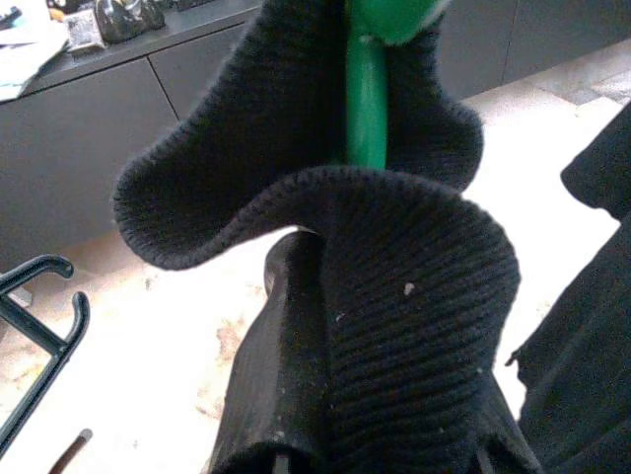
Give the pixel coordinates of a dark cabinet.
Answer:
(128,149)

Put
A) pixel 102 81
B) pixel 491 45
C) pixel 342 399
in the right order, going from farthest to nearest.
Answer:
pixel 491 45
pixel 102 81
pixel 342 399

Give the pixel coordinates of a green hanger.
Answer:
[367,110]

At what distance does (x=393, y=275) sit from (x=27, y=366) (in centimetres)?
115.3

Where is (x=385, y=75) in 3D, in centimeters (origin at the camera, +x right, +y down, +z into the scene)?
(1.0, -2.5, 6.1)

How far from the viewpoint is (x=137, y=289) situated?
101.9 centimetres

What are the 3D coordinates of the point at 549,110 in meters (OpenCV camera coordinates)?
(0.706, -0.396, 1.197)

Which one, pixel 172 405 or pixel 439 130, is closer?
pixel 439 130

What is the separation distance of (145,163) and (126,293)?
1.071 m

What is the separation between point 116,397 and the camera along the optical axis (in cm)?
84.2

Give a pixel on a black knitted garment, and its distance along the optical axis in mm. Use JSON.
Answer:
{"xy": [394, 326], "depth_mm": 53}

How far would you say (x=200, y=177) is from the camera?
0.224 feet

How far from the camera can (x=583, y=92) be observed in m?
1.226

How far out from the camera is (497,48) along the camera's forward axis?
0.907 metres

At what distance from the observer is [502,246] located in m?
0.054

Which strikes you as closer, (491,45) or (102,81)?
(102,81)

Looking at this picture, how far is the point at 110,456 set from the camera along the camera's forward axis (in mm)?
767

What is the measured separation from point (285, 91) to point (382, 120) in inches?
0.63

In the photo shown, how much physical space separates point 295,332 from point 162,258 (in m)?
0.025

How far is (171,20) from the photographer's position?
0.794m
